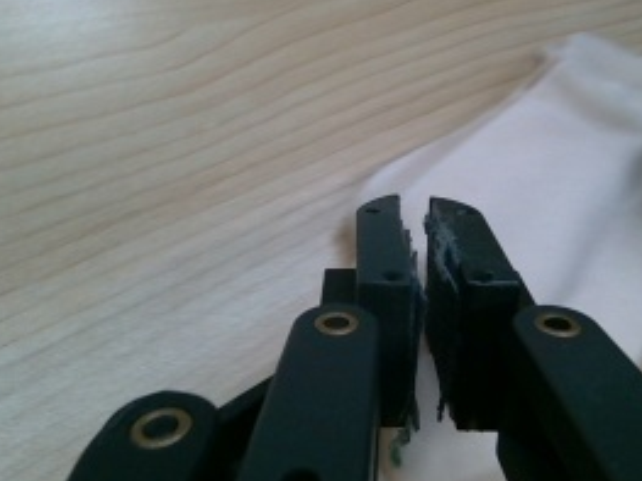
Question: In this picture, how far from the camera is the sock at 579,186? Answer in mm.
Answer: Maybe 159 millimetres.

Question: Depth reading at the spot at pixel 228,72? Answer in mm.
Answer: Around 156 millimetres.

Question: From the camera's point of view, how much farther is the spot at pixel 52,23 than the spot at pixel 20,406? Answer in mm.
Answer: Around 46 millimetres deeper.

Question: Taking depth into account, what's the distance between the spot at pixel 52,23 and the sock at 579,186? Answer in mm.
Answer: It comes to 159 millimetres.

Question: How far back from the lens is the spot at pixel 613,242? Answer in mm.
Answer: Roughly 152 millimetres.

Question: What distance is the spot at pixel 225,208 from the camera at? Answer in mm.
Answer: I'd estimate 134 millimetres.

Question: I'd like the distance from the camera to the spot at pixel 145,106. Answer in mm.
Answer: 143 millimetres from the camera.

